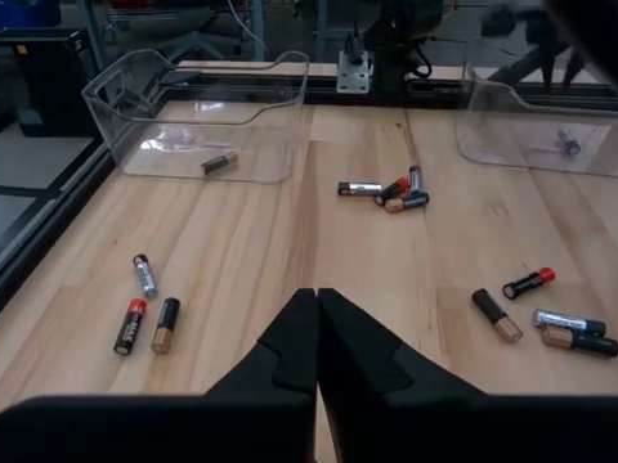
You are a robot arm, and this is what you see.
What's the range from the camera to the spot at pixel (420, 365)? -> 2.6 in
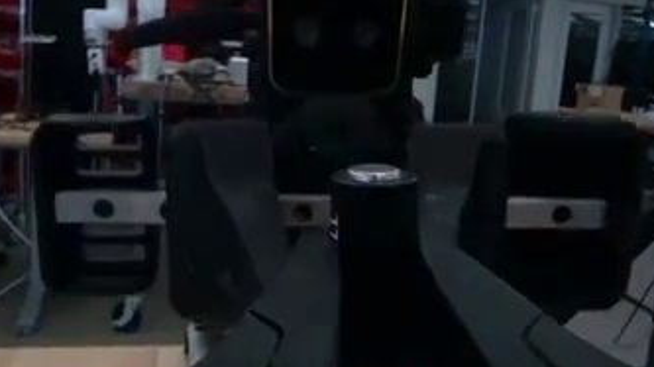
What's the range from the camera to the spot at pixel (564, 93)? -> 209.6 in
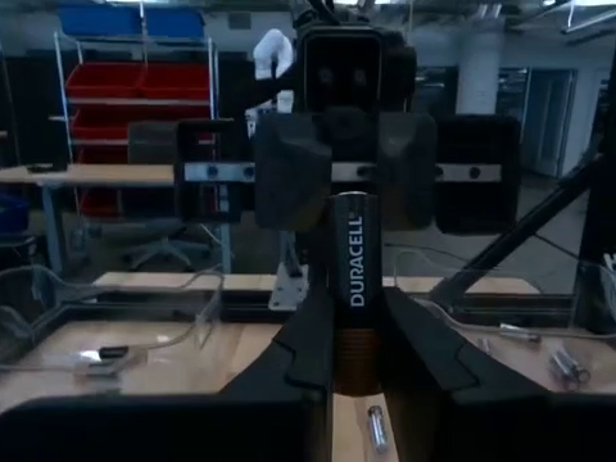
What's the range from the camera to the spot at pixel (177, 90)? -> 134.2 in
